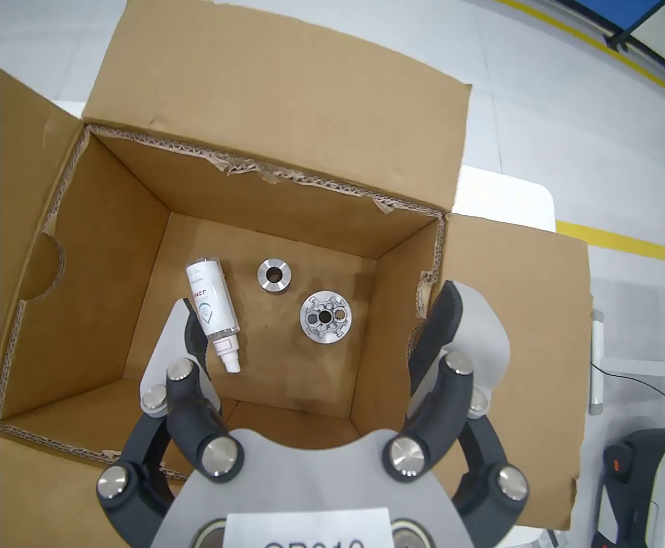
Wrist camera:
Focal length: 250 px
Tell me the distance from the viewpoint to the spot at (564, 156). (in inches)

About 49.4 inches.

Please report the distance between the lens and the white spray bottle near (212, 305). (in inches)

Around 11.7 inches.

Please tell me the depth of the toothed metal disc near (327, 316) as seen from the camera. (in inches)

It's roughly 13.0 inches from the lens.

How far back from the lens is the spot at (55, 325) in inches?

About 8.4 inches.

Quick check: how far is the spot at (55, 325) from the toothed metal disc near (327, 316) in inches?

approx 10.4 inches

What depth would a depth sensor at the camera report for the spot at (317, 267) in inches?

That's 14.1 inches.

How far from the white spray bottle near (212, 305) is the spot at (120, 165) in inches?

Estimated: 6.7 inches.

